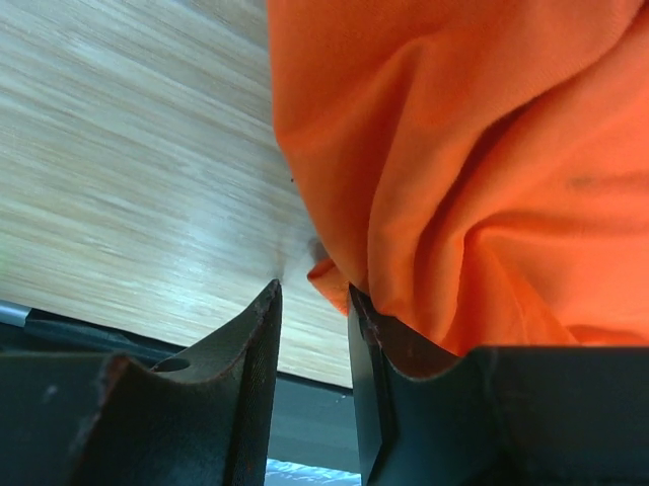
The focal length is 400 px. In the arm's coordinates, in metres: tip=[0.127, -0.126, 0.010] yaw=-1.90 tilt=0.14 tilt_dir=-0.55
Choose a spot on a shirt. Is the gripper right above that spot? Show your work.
Shirt: at (477, 172)
Spot straight below the gripper: (316, 293)
Error right in the picture ~ 0.041 m
Error up in the picture ~ 0.060 m
Picture right, in the arm's axes = (cos(yaw), sin(yaw)) = (cos(-1.90), sin(-1.90)) = (-0.323, -0.946)
Picture up, in the arm's axes = (-sin(yaw), cos(yaw)) = (0.946, -0.323)
Move = error right * picture right + error up * picture up = 0.041 * (-0.323, -0.946) + 0.060 * (0.946, -0.323) = (0.044, -0.058) m
New position = tip + move = (0.127, -0.126) + (0.044, -0.058) = (0.171, -0.184) m
Distance to move = sqrt(0.044**2 + (-0.058)**2) = 0.073 m
Lined up (within 0.02 m)? 0.073 >= 0.02, so no
